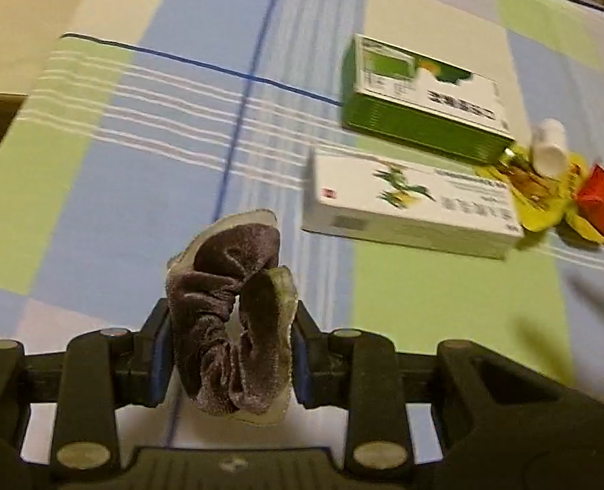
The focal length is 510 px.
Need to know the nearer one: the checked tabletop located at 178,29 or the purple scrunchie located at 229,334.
the purple scrunchie
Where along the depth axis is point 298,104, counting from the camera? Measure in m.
~0.307 metres
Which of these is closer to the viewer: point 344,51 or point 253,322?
point 253,322
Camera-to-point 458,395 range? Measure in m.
~0.084 metres
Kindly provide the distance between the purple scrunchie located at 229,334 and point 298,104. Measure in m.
~0.202 metres
